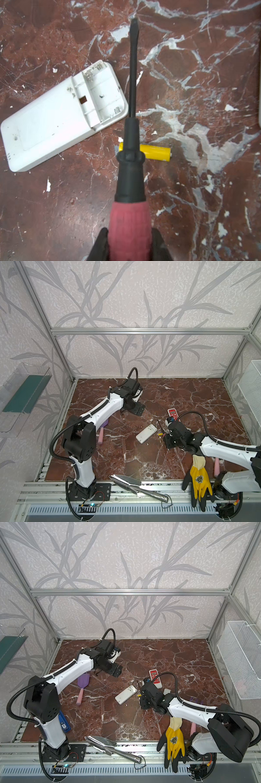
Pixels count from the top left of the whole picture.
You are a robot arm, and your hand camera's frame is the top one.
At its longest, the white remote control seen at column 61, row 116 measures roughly 13 cm.
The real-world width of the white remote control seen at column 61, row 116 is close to 5 cm.
